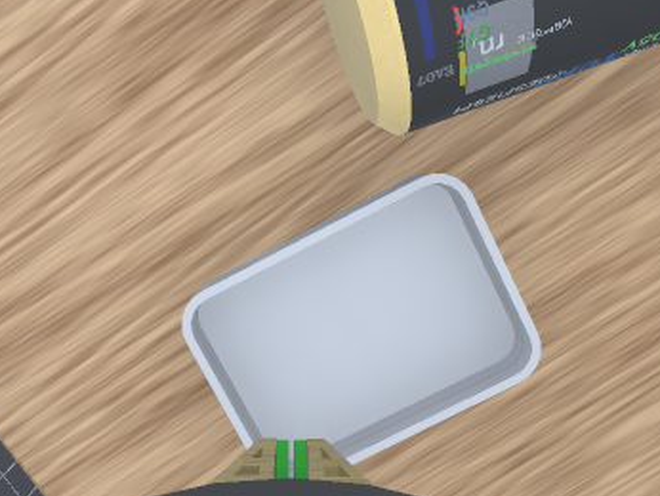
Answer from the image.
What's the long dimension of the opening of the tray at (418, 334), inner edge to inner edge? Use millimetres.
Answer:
roughly 70 mm
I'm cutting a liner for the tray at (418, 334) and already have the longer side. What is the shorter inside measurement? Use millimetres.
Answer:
roughly 50 mm
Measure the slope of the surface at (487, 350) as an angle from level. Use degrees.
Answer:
roughly 0 deg
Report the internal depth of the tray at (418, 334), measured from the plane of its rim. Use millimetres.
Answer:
roughly 12 mm
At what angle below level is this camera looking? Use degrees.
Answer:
roughly 83 deg
